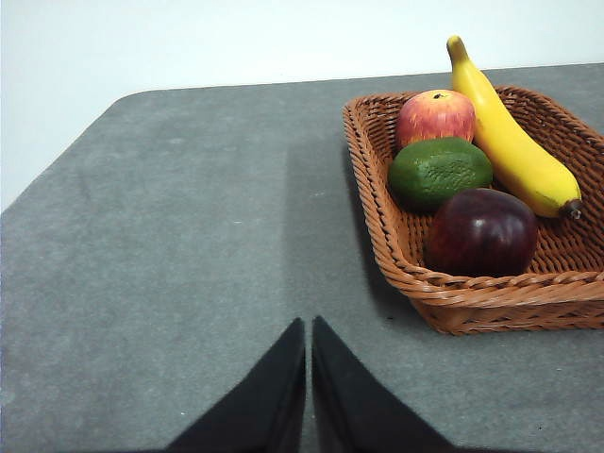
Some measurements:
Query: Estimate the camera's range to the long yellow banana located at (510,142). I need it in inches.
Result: I'd estimate 14.1 inches.
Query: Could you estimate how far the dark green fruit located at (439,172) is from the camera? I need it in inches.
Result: About 12.6 inches.
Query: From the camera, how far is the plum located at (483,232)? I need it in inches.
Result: Estimated at 9.7 inches.
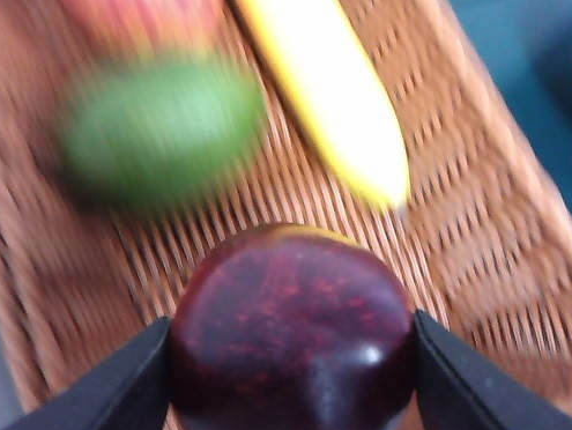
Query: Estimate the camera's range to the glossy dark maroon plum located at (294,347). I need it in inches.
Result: I'd estimate 3.9 inches.
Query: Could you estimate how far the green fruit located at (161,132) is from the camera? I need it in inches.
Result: About 7.4 inches.
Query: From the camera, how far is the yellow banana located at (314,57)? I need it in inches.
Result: Estimated at 8.8 inches.
